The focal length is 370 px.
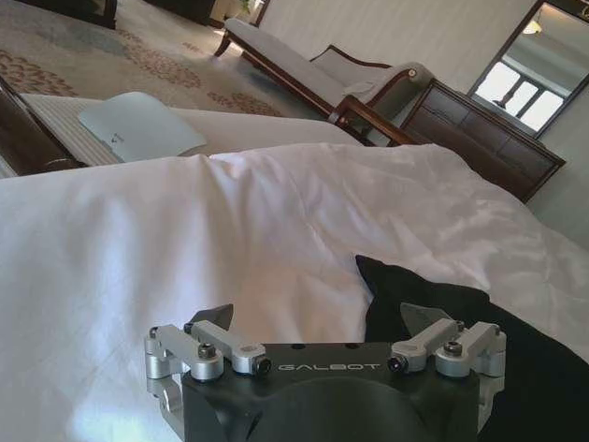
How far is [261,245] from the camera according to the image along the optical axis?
0.35m

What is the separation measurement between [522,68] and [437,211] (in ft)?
9.78

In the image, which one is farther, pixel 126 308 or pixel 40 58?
pixel 40 58

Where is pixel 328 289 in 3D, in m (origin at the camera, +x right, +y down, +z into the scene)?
(0.033, 0.065, 0.349)

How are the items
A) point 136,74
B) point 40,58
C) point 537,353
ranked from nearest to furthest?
point 537,353
point 40,58
point 136,74

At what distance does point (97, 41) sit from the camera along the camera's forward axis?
2.30 meters

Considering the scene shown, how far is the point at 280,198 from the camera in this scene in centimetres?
38.8

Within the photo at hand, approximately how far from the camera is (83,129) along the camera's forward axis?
2.112ft

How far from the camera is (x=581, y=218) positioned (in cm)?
295.6

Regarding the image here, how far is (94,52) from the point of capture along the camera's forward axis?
2.14 m

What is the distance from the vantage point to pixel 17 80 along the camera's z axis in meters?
1.52

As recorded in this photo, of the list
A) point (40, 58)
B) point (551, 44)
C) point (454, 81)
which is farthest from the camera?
point (454, 81)

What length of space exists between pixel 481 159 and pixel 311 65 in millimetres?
1690

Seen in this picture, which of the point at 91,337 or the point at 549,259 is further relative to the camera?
the point at 549,259

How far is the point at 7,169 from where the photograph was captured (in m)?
0.35

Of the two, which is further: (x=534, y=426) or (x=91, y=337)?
(x=534, y=426)

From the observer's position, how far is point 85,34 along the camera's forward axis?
2289 mm

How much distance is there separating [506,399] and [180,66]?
2892 mm

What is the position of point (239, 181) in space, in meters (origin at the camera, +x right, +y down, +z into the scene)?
(-0.052, -0.038, 0.355)

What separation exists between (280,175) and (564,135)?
3.39 m

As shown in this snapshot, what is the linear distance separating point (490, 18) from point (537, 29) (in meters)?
0.37

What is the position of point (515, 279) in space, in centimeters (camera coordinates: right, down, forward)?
(37.9, 10.0, 62.3)

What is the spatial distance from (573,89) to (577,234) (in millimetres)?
1153
